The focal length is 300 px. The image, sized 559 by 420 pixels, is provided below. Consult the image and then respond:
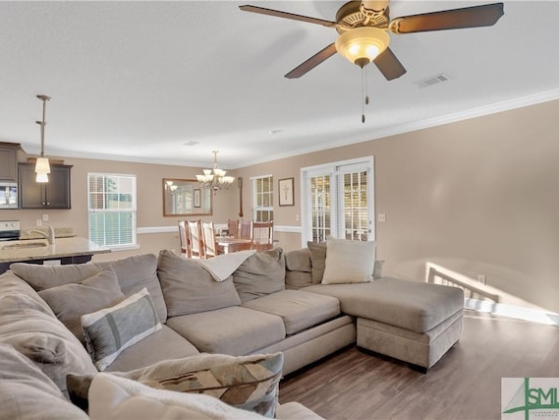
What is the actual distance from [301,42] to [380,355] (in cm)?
263

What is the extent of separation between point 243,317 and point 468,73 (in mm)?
2929

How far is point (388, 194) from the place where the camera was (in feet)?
15.3

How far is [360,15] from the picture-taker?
1678 millimetres

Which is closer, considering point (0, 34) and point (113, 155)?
point (0, 34)

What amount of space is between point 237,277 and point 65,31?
2.24 metres

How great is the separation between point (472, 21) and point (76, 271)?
2.74 m

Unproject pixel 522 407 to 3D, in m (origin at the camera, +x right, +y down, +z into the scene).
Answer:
(1.59, 1.29, 1.94)

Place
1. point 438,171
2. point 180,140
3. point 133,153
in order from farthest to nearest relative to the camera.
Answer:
1. point 133,153
2. point 180,140
3. point 438,171

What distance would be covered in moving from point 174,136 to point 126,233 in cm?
292

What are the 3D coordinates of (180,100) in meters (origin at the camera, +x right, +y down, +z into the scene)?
(-1.10, -1.22, 3.40)

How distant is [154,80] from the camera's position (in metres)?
2.86

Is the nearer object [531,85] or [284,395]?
[284,395]

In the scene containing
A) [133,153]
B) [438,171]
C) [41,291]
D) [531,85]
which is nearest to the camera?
[41,291]

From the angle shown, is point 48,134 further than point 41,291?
Yes

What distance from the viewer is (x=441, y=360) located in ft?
8.18

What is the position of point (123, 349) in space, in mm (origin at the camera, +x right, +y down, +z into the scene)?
(-867, 776, 1708)

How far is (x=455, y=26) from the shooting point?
162 centimetres

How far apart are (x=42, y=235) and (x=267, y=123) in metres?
3.99

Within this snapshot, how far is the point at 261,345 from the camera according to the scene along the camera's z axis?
2.13m

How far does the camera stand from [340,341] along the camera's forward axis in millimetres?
2646

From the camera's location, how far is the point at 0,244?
3.98 meters

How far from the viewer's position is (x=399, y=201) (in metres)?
4.53
